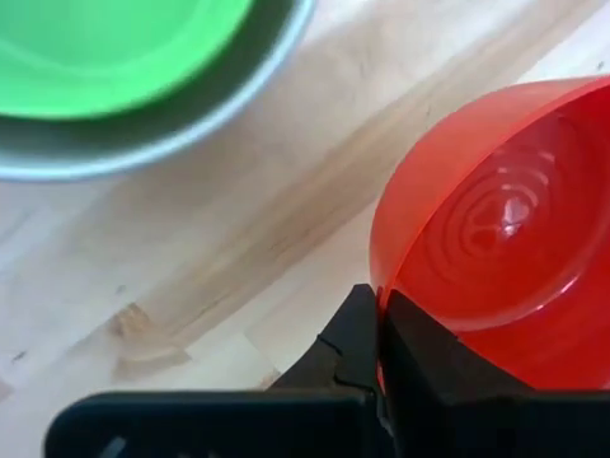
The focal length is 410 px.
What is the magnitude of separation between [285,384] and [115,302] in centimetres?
15.1

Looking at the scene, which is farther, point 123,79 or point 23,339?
point 23,339

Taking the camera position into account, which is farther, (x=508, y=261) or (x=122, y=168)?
(x=508, y=261)

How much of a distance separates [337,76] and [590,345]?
152 millimetres

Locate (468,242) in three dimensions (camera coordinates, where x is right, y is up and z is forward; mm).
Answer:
(59, -5, 144)

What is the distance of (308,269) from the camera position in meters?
0.205

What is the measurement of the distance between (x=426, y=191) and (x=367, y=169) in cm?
10.3

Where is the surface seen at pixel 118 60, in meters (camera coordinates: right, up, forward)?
(-0.069, 0.062, 0.158)

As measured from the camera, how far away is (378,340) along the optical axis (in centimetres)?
8.4

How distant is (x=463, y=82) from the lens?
0.202 meters

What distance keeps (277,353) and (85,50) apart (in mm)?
155

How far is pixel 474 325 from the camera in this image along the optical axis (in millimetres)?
155

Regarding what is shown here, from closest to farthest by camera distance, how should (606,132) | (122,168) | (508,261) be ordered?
(122,168) < (606,132) < (508,261)

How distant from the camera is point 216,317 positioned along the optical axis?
200 millimetres

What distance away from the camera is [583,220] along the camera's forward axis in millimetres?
148

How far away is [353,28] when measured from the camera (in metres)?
0.184

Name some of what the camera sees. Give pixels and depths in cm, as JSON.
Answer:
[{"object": "small round red plastic bowl", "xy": [552, 223], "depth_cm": 14.8}]

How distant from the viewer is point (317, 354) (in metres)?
0.070
